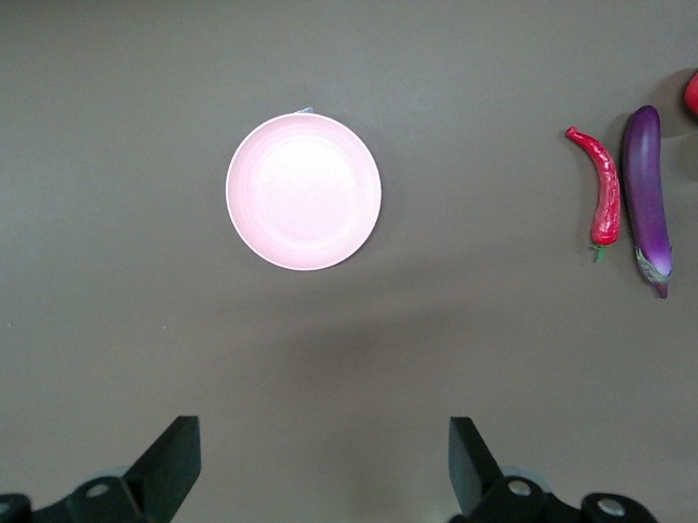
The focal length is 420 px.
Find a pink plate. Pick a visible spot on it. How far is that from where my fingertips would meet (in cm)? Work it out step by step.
Where the fingertips would meet: at (325, 425), depth ≈ 16.4 cm
Pink plate: at (303, 182), depth ≈ 55.1 cm
Forward = object depth − fingertip depth = 55.1 − 16.4 = 38.7 cm
Right of the fingertips ≈ -5.3 cm
Down from the fingertips ≈ -17.1 cm
Total distance = √(forward² + right² + down²) = √(38.7² + (-5.3)² + (-17.1)²) = 42.6 cm
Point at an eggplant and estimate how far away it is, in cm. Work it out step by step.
Pixel: (644, 131)
Opposite edges: (638, 110), (653, 285)
Size in the image = √((653 − 638)² + (285 − 110)²) = 176 px
Real size ≈ 22.9 cm
Distance = focal length × real size / size in the image = 420 × 22.9 / 176 = 54.6 cm
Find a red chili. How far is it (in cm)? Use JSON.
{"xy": [606, 218], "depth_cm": 53.9}
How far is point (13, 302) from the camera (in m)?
0.595
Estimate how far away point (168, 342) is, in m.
0.602
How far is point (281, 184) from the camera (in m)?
0.552
